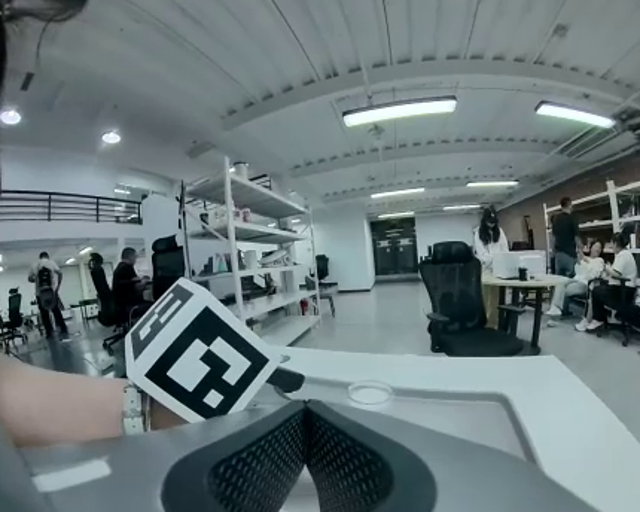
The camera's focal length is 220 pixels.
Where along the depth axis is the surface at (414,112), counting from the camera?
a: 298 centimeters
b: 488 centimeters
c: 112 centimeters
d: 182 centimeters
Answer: d
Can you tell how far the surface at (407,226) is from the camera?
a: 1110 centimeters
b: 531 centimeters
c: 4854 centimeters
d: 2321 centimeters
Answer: b
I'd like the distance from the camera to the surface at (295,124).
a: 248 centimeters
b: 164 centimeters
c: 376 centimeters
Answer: a
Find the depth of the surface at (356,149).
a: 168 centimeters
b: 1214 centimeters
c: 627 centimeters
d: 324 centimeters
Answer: d
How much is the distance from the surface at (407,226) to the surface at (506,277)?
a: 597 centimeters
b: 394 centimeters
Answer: b
